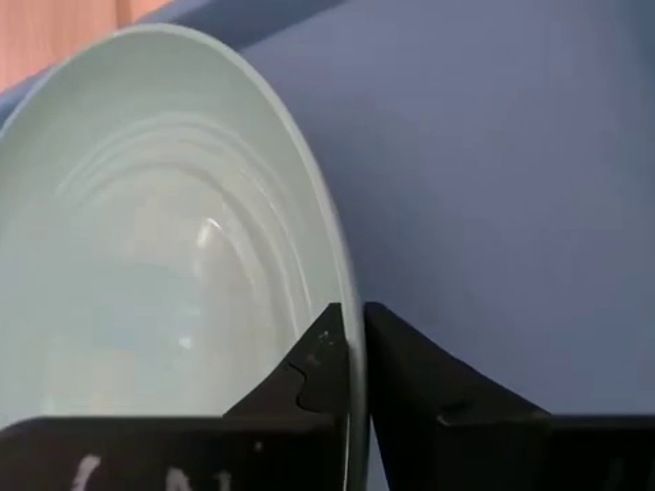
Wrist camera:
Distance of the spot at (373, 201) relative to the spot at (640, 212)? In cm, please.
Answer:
9
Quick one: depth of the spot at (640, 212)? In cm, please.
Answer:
14
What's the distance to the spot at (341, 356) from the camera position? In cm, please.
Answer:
7
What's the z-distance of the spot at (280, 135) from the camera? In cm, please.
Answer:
13
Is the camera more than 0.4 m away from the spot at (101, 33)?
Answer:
nope
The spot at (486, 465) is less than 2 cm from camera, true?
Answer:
nope
